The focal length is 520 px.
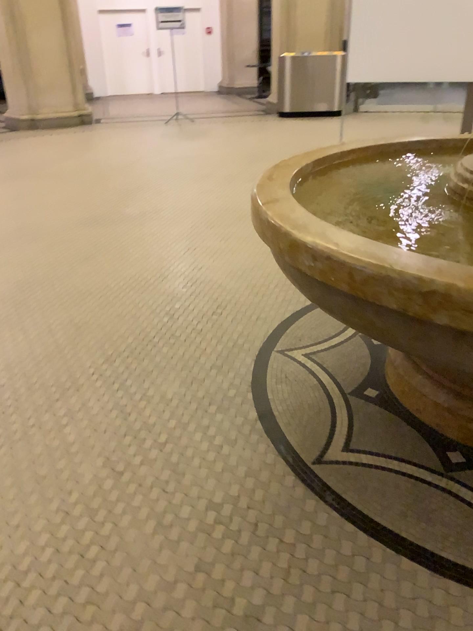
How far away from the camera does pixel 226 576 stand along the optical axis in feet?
4.45

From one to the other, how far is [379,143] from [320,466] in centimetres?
155

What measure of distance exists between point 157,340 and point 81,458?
0.81 meters

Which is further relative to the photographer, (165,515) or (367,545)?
(165,515)

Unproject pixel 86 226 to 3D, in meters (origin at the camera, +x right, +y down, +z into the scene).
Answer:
(-1.15, -0.63, 4.03)

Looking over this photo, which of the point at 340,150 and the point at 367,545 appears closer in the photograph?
the point at 367,545

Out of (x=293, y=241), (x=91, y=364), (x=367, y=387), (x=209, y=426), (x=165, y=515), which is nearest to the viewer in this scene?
(x=293, y=241)

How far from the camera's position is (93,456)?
5.80 ft

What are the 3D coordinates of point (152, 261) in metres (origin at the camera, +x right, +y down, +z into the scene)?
(-0.53, -0.31, 3.37)

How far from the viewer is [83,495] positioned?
161cm

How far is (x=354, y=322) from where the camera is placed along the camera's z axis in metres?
1.33

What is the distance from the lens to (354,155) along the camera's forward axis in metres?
2.33

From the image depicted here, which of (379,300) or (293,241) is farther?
(293,241)

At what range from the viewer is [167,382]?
215cm

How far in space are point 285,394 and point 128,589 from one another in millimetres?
942

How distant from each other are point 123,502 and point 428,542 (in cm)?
89

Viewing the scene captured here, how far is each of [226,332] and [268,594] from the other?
1347mm

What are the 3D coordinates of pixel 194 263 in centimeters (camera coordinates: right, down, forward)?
(-26, -29, 332)

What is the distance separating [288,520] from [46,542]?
687mm

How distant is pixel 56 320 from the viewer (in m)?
2.67

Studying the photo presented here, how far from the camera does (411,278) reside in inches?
43.3

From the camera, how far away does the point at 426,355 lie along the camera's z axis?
4.00ft

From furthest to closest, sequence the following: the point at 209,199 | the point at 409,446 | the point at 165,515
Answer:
the point at 209,199 > the point at 409,446 > the point at 165,515
